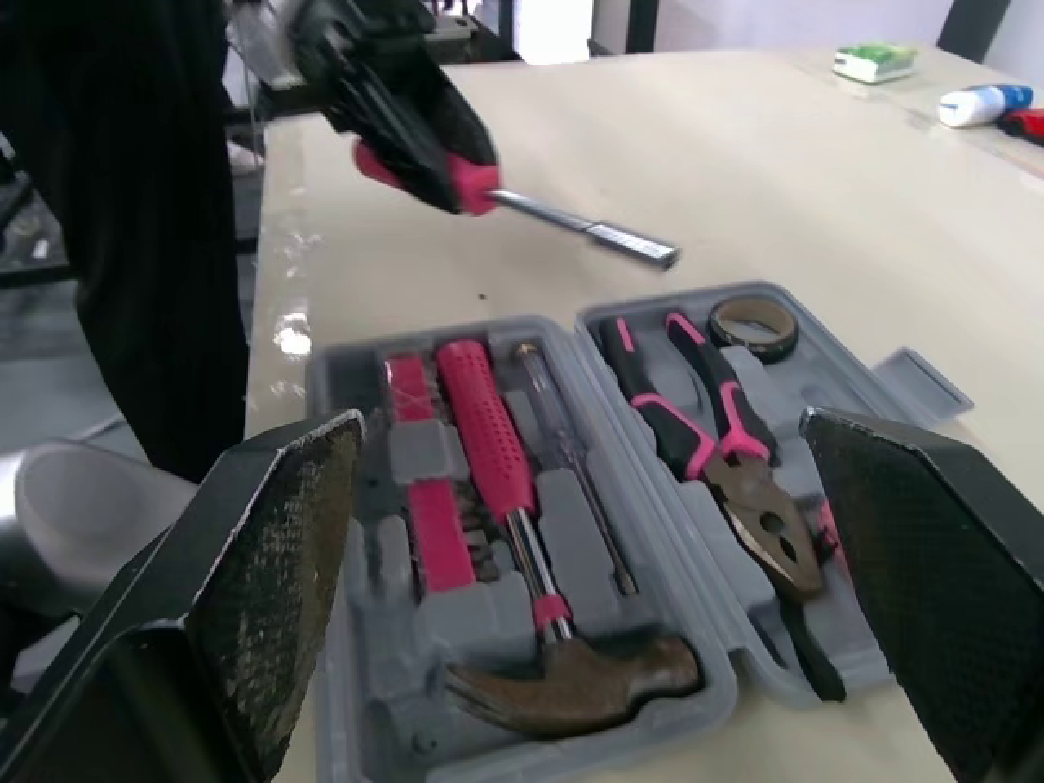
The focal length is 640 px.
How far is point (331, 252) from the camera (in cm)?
39.8
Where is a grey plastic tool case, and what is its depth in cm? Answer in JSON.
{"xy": [389, 725], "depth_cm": 17.7}
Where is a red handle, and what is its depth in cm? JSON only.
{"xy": [495, 452], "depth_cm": 24.8}
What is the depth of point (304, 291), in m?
0.36
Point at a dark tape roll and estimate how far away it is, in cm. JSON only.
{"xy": [770, 346], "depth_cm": 30.0}
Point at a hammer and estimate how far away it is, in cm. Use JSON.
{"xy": [589, 692], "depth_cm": 18.0}
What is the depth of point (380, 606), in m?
0.20
